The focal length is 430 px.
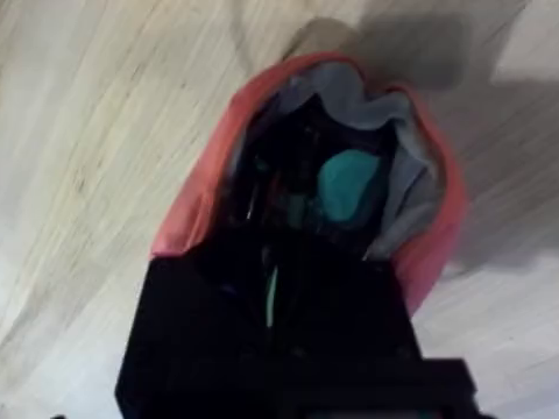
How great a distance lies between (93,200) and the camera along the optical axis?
0.302 m

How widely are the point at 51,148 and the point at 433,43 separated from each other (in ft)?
0.820

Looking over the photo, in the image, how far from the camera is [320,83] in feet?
0.624

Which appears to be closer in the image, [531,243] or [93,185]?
[531,243]

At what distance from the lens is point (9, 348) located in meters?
0.457

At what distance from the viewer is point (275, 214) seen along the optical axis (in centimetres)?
21.5

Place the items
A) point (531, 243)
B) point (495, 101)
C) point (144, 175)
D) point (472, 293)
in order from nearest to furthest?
point (495, 101) < point (531, 243) < point (472, 293) < point (144, 175)

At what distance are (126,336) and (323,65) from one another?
30.0 centimetres

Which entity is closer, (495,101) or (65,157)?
(495,101)

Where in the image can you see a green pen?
(271,296)

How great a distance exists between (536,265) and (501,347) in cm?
6.0

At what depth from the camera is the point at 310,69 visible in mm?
180

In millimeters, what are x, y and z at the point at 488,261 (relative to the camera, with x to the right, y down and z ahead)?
(109, 27, 226)

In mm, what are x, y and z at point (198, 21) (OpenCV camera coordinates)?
(-41, -95, 213)

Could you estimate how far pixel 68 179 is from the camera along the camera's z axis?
300 millimetres

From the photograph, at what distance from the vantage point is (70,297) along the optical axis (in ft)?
1.216

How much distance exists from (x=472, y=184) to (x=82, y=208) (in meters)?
0.260

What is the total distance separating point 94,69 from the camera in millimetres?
248
